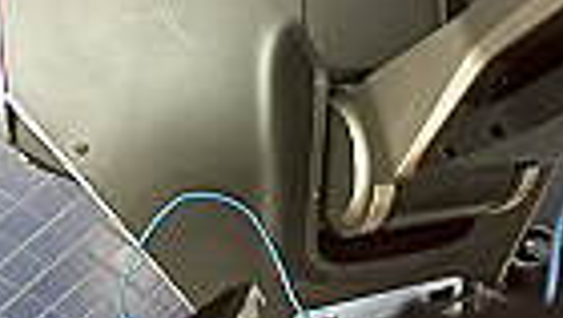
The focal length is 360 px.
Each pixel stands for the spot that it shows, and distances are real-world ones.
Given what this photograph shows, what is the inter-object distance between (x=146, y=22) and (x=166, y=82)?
0.150 ft

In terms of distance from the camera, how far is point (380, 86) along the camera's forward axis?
25.1 centimetres

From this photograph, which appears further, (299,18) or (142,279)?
(142,279)

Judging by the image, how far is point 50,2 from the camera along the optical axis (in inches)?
9.83

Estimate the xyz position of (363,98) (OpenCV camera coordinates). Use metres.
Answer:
(0.061, -0.044, 0.262)

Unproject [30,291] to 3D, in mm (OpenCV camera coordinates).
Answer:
(-398, 211, 581)

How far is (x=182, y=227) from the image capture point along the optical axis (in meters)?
0.299

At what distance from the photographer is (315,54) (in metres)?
0.287

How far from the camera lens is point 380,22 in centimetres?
37.6

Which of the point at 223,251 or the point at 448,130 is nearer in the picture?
the point at 448,130

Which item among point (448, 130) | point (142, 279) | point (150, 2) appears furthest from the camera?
point (142, 279)

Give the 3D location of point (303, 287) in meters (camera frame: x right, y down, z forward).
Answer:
(0.021, 0.124, 0.347)

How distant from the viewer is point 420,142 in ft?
0.758

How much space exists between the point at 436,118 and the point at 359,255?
0.178 m

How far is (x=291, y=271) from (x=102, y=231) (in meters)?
0.401

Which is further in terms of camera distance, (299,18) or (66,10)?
(299,18)

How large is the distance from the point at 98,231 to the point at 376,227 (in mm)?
496

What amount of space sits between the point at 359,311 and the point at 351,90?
0.235m

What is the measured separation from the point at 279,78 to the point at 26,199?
474 mm

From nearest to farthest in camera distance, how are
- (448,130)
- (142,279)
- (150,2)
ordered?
(448,130) → (150,2) → (142,279)

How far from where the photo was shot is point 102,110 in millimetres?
268

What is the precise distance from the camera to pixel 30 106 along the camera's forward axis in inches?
9.95

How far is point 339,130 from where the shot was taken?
0.277 meters
